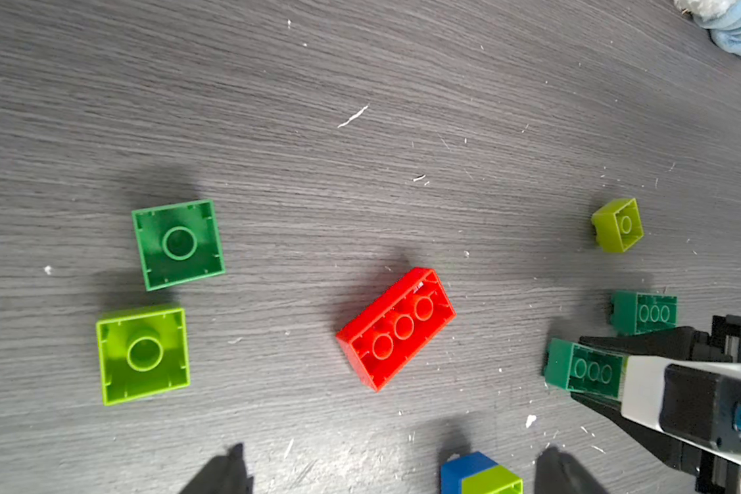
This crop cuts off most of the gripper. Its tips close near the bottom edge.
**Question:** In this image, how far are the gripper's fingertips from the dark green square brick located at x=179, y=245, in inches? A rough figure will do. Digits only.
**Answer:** 6

